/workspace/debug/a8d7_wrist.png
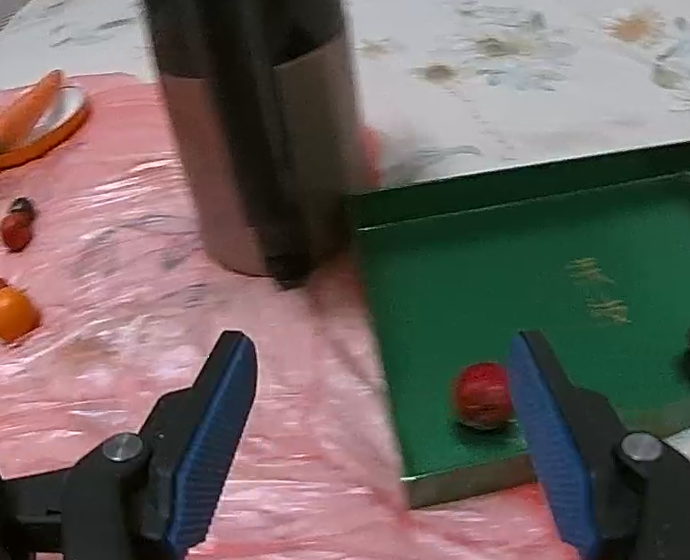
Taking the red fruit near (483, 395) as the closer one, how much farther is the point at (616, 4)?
Roughly 33.9 centimeters.
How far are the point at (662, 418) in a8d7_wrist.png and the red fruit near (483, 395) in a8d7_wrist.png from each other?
9.0 centimeters
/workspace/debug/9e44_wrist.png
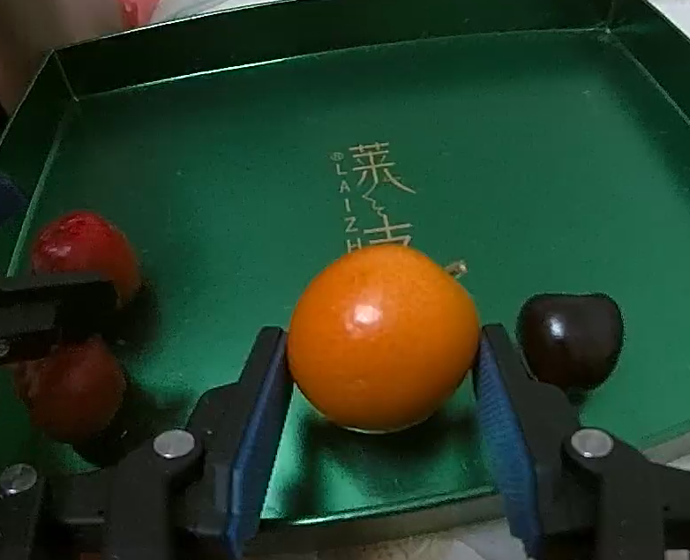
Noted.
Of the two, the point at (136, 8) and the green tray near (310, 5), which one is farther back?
I think the point at (136, 8).
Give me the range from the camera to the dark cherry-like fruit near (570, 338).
I'd say 12.4 centimeters.
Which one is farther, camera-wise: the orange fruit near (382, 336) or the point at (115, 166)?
The point at (115, 166) lies farther out.
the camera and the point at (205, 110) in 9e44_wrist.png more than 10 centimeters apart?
yes
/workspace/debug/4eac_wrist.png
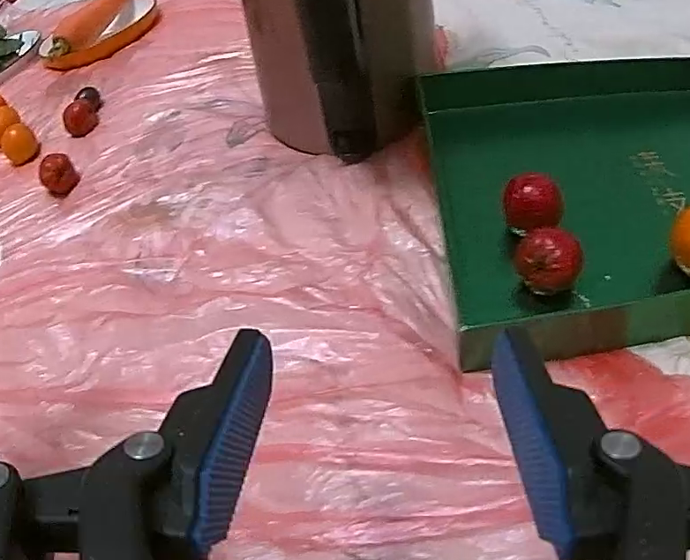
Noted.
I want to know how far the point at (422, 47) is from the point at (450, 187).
Looks like 11.4 centimeters.
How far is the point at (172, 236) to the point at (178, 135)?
I'd say 11.9 centimeters.
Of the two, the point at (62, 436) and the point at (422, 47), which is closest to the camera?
the point at (62, 436)
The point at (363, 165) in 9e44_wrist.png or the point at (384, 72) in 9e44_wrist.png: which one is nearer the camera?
The point at (363, 165) in 9e44_wrist.png is nearer the lens.
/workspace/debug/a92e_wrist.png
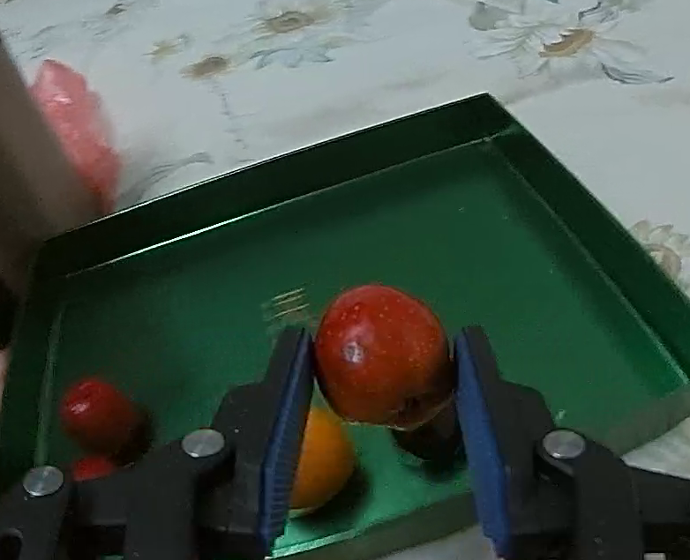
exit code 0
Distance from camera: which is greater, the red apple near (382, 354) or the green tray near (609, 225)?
Probably the green tray.
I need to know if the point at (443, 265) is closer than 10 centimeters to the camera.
no
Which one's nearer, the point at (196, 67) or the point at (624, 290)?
The point at (624, 290) is closest.
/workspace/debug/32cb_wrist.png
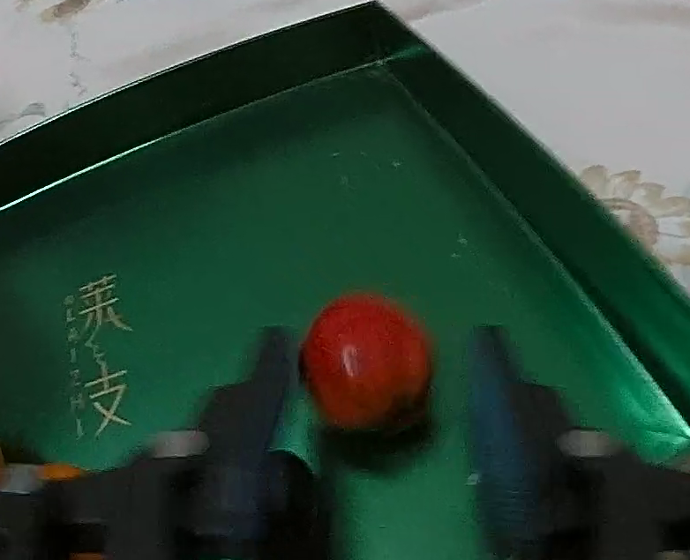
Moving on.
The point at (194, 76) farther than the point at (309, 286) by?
4.9 centimeters, approximately.
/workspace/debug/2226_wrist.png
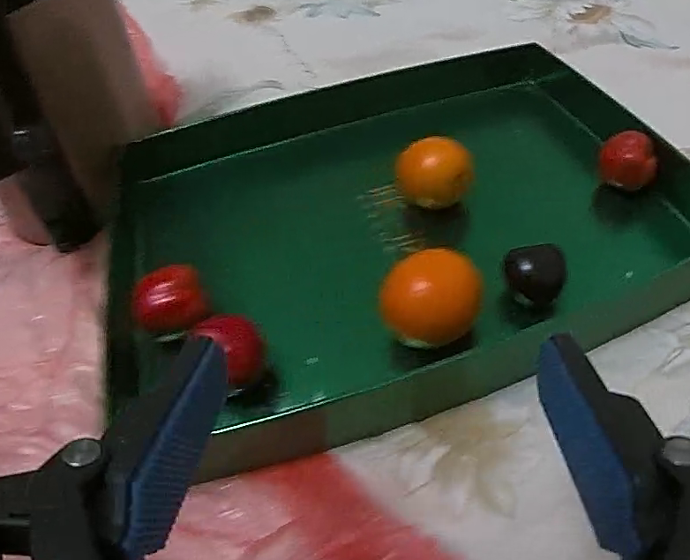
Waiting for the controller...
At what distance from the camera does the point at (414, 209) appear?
Around 29.0 centimeters.
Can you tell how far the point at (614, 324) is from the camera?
Roughly 21.0 centimeters.
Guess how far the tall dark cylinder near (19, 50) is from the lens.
I'd say 23.6 centimeters.
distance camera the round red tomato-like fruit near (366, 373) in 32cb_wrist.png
Somewhere near 11.7 centimeters.
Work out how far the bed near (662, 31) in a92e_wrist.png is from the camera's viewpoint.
The bed near (662, 31) in a92e_wrist.png sits about 34.0 centimeters away.
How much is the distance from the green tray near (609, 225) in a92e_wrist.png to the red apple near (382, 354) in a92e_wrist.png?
Around 16.4 centimeters.
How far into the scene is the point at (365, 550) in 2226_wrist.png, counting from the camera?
Close to 15.9 centimeters.
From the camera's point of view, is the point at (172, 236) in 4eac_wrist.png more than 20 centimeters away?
yes
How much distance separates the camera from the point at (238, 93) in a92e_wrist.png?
Approximately 42.0 centimeters.
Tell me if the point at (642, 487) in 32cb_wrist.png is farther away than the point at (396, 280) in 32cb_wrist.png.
no
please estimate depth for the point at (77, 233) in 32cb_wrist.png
It's roughly 20.4 centimeters from the lens.
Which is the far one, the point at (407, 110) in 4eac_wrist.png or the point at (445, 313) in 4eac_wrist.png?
The point at (407, 110) in 4eac_wrist.png sits farther back.
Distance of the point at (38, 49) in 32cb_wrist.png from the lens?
It's 31.7 centimeters away.
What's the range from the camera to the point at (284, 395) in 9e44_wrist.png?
Around 11.0 centimeters.
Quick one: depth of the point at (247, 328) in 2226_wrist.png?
That's 21.6 centimeters.
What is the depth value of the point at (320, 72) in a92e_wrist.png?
About 41.8 centimeters from the camera.
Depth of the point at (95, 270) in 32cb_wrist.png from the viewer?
19.0 centimeters.
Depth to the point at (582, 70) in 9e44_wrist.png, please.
Somewhere near 22.4 centimeters.
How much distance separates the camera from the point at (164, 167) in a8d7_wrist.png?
Maybe 48.6 centimeters.
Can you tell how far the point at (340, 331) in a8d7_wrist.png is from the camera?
Maybe 32.9 centimeters.
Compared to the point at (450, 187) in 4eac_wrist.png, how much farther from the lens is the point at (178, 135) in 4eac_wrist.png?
That's about 8.3 centimeters.
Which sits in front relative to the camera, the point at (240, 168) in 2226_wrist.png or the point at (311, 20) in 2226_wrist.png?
I'd say the point at (240, 168) in 2226_wrist.png.
